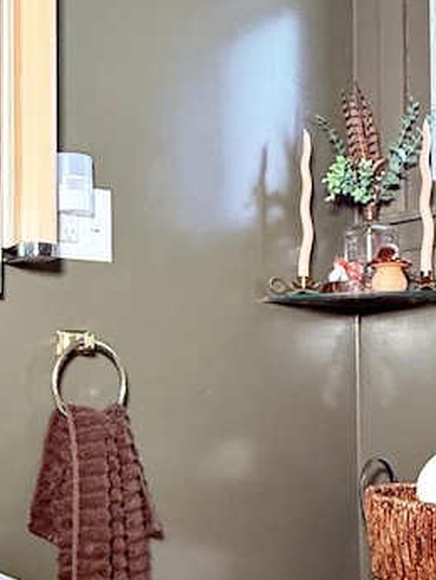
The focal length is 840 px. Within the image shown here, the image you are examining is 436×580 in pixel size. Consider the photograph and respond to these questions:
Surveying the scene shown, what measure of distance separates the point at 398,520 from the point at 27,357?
72cm

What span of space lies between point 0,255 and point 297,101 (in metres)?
0.80

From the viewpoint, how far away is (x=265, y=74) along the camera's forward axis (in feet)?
5.81

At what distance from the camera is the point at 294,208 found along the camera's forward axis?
1.80 meters

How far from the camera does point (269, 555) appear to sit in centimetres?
166

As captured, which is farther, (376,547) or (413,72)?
(413,72)

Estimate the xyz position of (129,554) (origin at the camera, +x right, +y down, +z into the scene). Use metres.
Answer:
(-0.15, 0.44, 1.37)

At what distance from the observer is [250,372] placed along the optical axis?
1678 millimetres

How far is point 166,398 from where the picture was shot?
5.03 feet

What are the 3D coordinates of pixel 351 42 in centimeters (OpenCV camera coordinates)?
(30, -55, 196)

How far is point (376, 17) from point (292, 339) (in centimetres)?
75

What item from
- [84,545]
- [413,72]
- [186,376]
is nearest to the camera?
[84,545]

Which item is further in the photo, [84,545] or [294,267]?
[294,267]

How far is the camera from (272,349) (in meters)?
1.72

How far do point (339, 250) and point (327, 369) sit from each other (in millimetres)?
270

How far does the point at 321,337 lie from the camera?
5.99ft

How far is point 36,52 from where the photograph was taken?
131cm

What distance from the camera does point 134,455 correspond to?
142 centimetres

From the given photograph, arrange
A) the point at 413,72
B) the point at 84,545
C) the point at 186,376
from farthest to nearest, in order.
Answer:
the point at 413,72 → the point at 186,376 → the point at 84,545

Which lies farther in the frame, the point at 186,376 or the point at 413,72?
the point at 413,72

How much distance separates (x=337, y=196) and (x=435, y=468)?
664mm

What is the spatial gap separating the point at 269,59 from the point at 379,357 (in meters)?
0.68

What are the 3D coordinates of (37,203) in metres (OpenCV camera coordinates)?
(-0.27, -0.13, 1.28)
